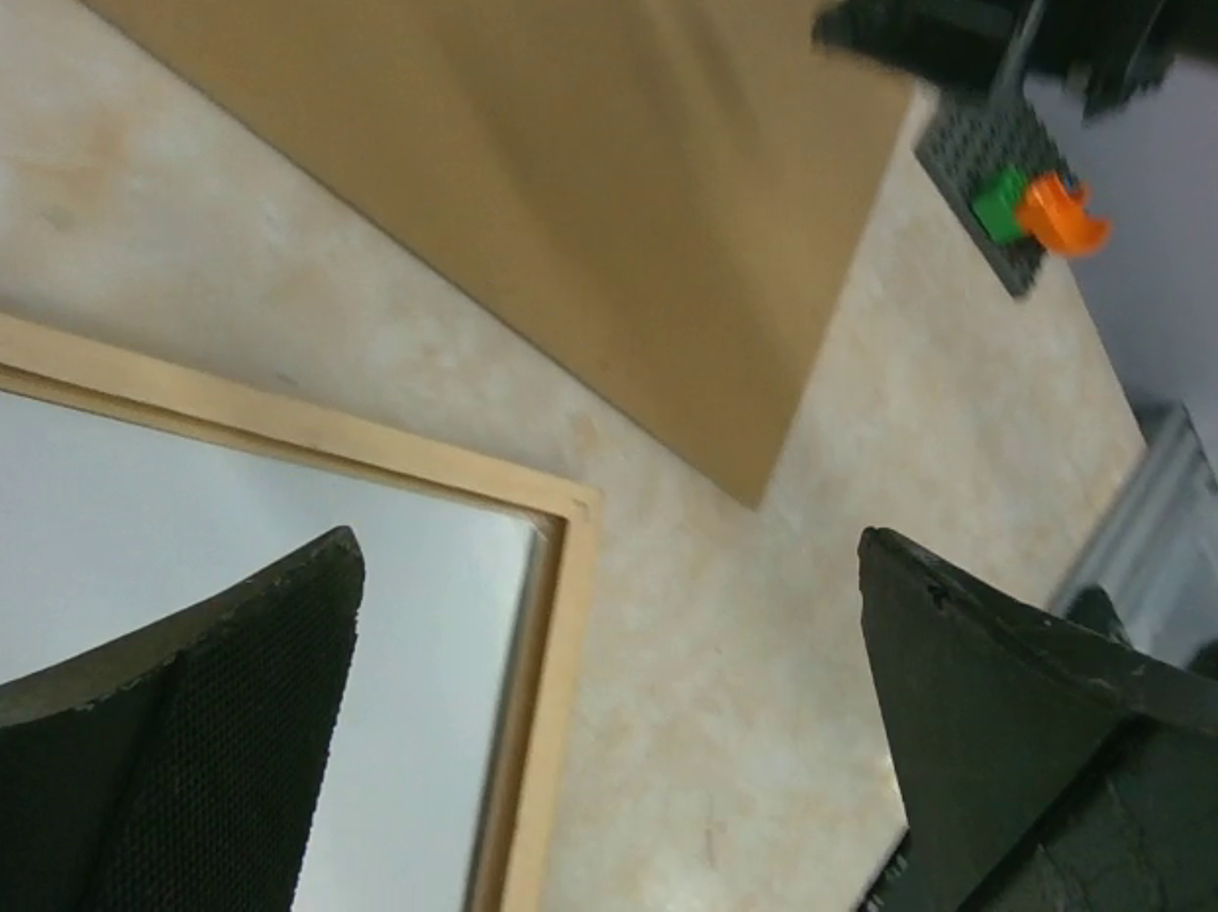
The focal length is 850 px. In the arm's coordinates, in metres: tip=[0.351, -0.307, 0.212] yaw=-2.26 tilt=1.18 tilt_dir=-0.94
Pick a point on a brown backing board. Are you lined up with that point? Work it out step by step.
Brown backing board: at (593, 128)
Spot straight below the gripper: (343, 599)
Offset right in the picture ≈ 0.092 m
Offset up in the picture ≈ 0.214 m
Picture right, in the arm's axes = (cos(yaw), sin(yaw)) = (cos(-2.26), sin(-2.26)) = (-0.636, -0.772)
Picture up, in the arm's axes = (-sin(yaw), cos(yaw)) = (0.772, -0.636)
Move = offset right × picture right + offset up × picture up = 0.092 × (-0.636, -0.772) + 0.214 × (0.772, -0.636) = (0.107, -0.207) m
Goal = tip + move = (0.351, -0.307) + (0.107, -0.207) = (0.458, -0.514) m
Distance to move = √(0.107² + (-0.207)²) = 0.233 m
Lined up (within 0.02 m)? 0.233 ≥ 0.02, so no
